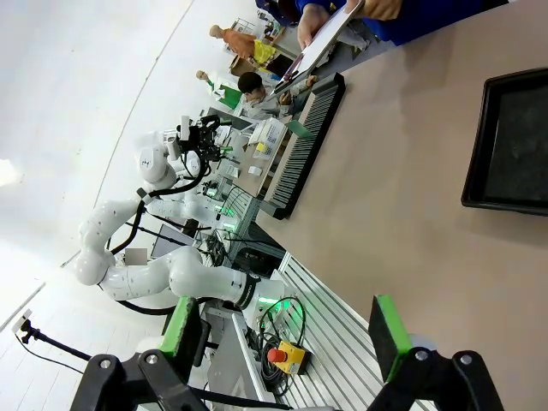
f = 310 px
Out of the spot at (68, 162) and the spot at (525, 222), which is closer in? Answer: The spot at (525, 222) is closer.
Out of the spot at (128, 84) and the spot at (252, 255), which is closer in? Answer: The spot at (252, 255) is closer.
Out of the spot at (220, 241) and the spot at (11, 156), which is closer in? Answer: The spot at (220, 241) is closer.
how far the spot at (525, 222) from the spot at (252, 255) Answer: Roughly 2.42 metres in a straight line.
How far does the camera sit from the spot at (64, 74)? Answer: It's roughly 4.02 metres from the lens.
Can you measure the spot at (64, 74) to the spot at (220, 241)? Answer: Best guess: 4.47 metres.
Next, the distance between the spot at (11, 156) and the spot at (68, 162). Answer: Just about 1.25 metres.
